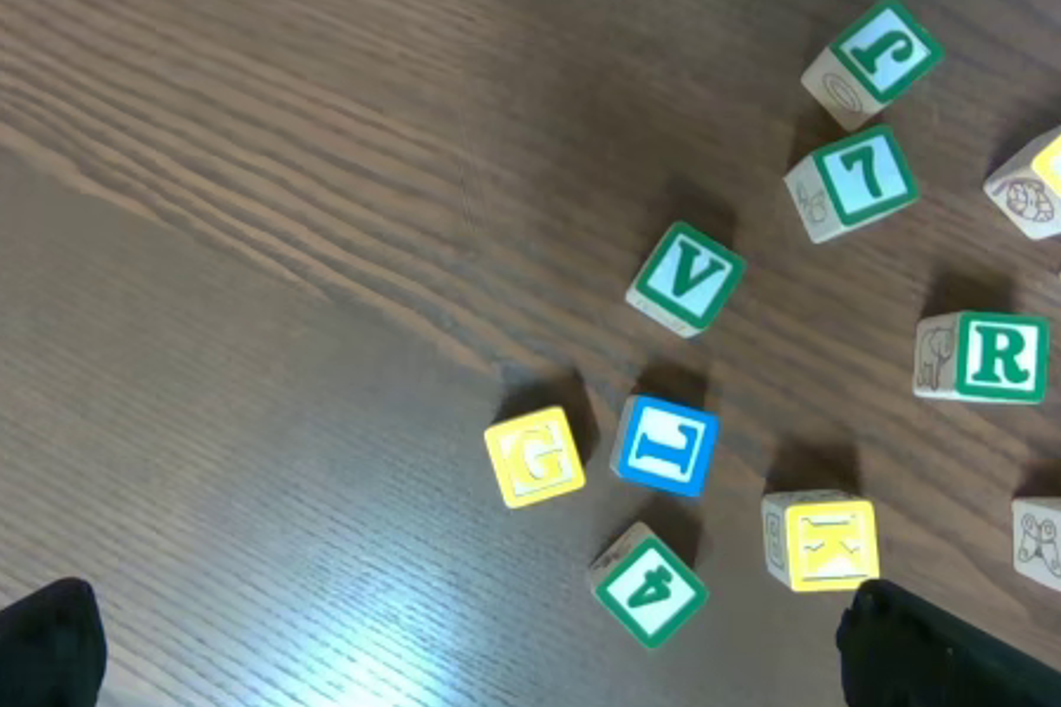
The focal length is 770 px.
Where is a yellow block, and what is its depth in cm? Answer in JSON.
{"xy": [530, 440], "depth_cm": 27.6}
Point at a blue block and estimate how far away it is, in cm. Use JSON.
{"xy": [665, 436], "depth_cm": 27.2}
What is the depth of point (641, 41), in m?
0.310
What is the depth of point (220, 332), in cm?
32.0
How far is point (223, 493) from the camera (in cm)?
31.6
